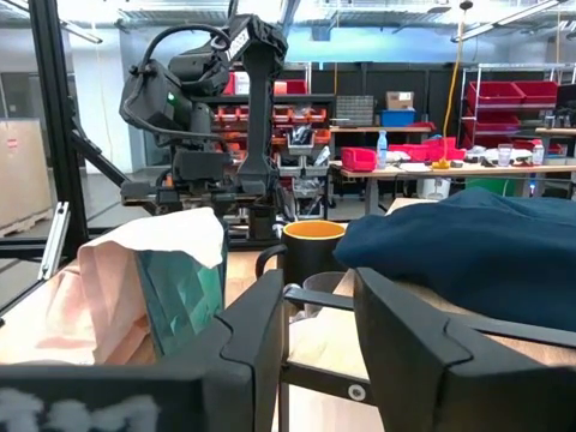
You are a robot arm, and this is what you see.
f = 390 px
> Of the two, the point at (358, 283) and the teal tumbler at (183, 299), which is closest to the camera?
the point at (358, 283)
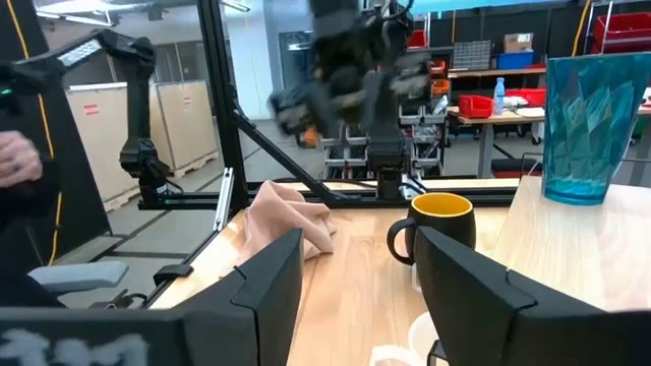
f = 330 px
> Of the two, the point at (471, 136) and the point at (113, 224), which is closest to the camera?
the point at (113, 224)
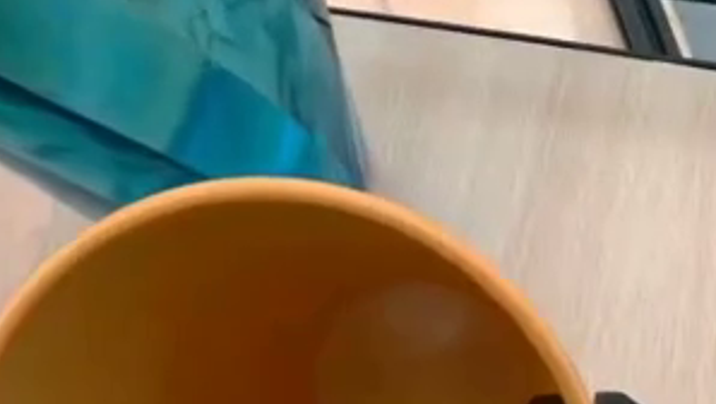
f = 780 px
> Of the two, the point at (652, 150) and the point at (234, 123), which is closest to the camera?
the point at (234, 123)
